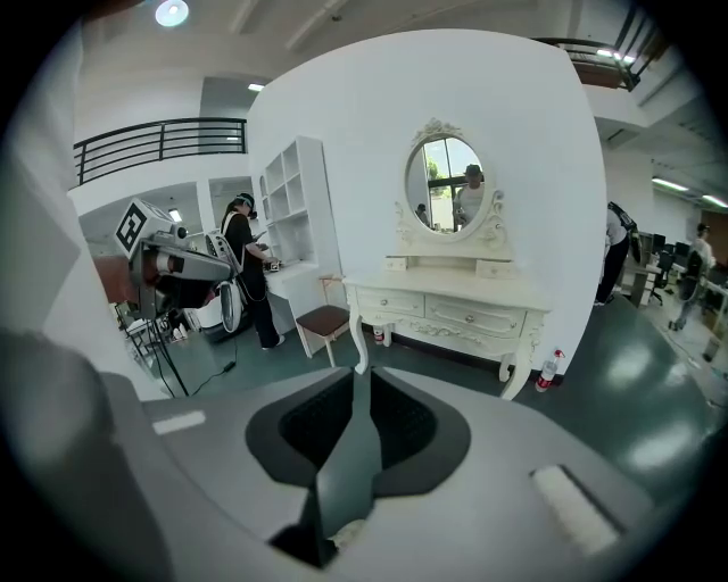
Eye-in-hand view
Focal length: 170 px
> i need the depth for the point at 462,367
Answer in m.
1.16 m
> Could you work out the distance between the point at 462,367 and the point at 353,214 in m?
1.57 m
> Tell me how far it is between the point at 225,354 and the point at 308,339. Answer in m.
1.17 m
